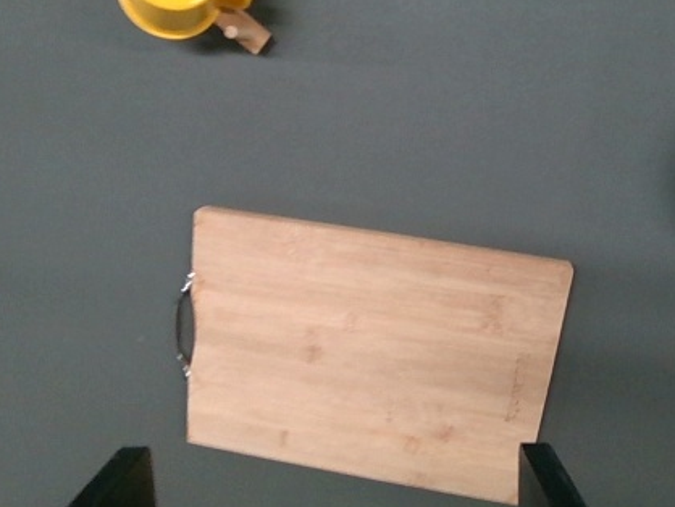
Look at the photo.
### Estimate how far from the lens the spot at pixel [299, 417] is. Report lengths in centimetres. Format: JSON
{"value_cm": 59.7}

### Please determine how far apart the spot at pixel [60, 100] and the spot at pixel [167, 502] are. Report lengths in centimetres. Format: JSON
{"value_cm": 41.4}

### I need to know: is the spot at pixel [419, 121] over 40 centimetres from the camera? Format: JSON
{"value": true}

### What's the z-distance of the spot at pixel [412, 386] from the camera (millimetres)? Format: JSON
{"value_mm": 564}

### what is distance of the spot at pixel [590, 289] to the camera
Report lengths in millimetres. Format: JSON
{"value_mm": 523}

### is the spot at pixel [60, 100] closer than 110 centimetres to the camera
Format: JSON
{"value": true}

